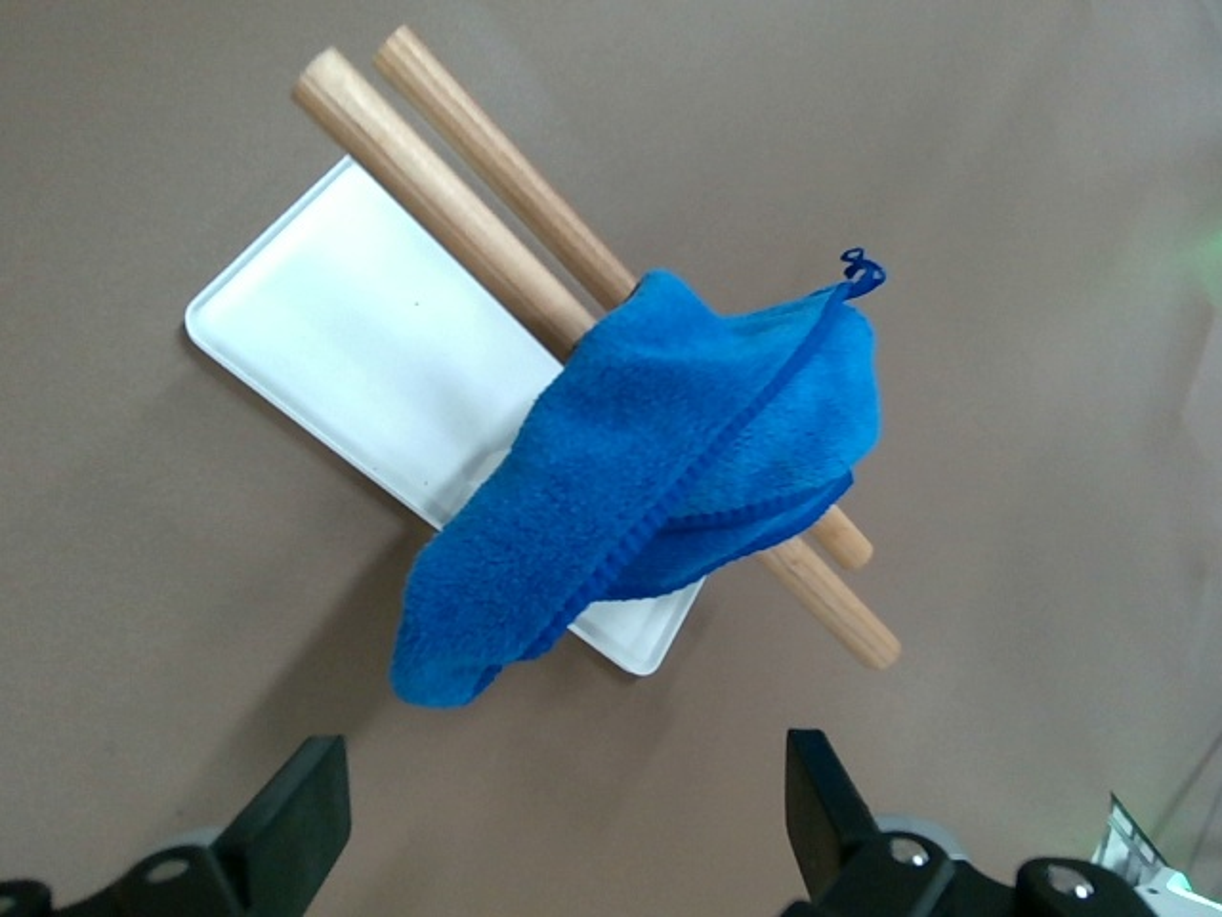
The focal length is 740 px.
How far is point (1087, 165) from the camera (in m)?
0.652
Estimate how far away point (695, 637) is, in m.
0.362
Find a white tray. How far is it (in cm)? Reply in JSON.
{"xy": [342, 342], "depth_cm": 28.7}
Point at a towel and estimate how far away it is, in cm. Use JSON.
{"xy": [652, 476], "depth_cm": 17.0}
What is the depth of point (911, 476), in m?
0.467
